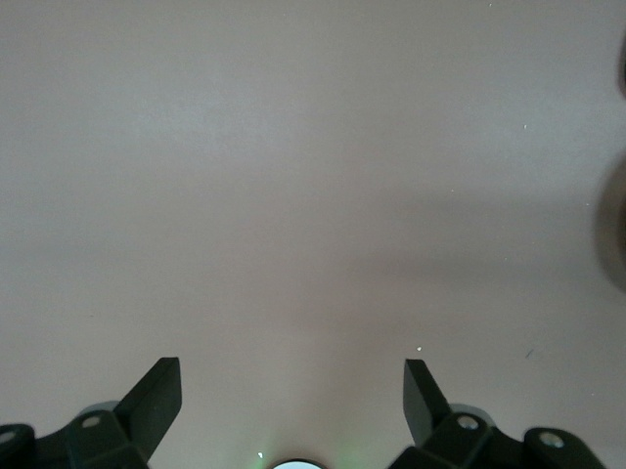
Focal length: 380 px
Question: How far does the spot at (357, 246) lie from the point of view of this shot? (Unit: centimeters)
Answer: Approximately 61.9 cm

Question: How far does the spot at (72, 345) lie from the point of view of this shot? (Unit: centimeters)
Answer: Approximately 67.8 cm

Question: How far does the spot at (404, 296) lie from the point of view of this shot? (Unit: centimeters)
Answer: Approximately 63.4 cm

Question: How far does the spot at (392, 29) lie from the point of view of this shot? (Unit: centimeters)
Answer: Approximately 54.7 cm

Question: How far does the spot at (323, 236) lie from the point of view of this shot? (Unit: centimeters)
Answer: Approximately 61.7 cm

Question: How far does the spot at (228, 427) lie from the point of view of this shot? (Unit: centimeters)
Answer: Approximately 70.2 cm

